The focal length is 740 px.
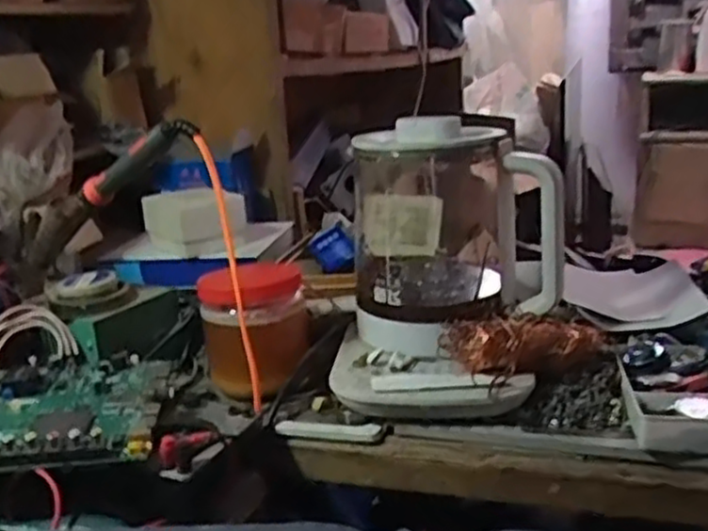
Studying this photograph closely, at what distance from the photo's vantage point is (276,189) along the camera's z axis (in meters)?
1.17

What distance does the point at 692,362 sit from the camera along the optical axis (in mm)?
606

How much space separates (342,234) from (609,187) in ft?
6.53

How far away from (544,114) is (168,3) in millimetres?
1279

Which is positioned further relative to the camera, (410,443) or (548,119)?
(548,119)

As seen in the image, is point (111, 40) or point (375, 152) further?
point (111, 40)

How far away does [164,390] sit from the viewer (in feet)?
1.92

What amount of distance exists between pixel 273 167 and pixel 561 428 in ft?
2.34

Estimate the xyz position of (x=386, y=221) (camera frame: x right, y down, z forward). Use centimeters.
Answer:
(3.5, -4.8, 80.9)

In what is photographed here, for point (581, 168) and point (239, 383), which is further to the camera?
point (581, 168)

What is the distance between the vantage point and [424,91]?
1.74m

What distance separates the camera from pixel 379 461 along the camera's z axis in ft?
1.90

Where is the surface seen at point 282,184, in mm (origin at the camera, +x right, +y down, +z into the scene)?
(-111, -127, 1160)

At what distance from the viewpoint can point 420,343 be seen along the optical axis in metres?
0.64

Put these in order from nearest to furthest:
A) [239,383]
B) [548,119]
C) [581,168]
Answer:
[239,383] → [548,119] → [581,168]

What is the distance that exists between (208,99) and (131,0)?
0.17 m

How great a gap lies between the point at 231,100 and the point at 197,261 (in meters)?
0.35

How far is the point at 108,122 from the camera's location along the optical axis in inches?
40.45

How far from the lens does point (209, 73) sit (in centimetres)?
111.6

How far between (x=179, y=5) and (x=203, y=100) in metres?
0.14

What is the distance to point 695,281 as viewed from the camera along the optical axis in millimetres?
705

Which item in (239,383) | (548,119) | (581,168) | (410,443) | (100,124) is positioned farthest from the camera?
(581,168)

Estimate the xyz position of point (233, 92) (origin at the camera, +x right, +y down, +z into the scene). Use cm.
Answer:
(-18.2, -25.9, 112.0)
